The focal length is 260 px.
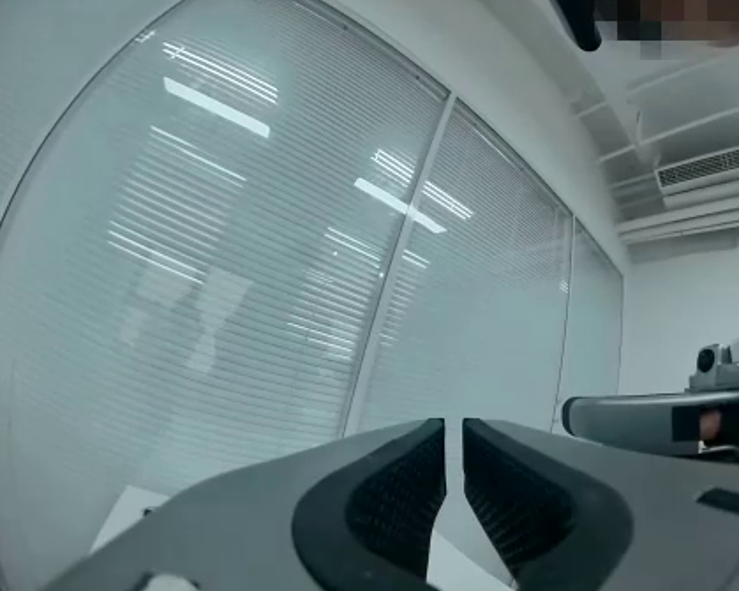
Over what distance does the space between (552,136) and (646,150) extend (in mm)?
1126

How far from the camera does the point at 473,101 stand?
1054mm

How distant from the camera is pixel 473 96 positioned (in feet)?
3.469

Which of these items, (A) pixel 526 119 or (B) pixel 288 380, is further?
(A) pixel 526 119

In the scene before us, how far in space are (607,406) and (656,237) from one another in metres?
2.659

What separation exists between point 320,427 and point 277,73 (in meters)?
1.092

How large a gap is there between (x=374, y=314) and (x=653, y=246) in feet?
9.077

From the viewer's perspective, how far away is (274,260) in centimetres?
72.3

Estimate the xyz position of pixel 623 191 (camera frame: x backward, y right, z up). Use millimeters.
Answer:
(-1650, 2303, 1018)

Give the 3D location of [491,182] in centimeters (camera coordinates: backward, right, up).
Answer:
(-108.2, 54.0, 53.4)

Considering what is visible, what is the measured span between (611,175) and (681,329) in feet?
5.259

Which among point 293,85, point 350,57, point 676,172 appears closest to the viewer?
point 293,85

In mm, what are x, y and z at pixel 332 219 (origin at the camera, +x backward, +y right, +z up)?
(-791, -114, 222)

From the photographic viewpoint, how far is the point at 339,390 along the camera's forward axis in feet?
2.487

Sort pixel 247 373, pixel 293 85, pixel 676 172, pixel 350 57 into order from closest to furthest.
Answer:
1. pixel 247 373
2. pixel 293 85
3. pixel 350 57
4. pixel 676 172

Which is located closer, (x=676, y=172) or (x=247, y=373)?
(x=247, y=373)

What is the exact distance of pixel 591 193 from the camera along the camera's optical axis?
4.866 feet

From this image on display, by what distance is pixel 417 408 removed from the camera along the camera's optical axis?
83.3 centimetres

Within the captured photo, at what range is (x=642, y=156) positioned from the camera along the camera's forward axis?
1.351m

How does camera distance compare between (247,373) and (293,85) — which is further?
(293,85)

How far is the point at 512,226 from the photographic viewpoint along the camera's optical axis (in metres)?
1.106

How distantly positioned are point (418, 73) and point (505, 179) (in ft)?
2.116

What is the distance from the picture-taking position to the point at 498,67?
116.4 centimetres
